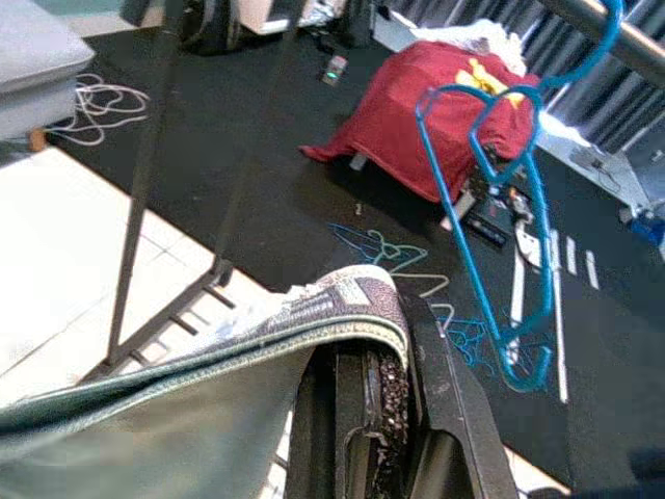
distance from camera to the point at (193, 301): 101 cm
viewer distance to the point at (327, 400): 7 cm
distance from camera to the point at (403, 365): 7 cm
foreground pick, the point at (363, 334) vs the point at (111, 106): the point at (363, 334)
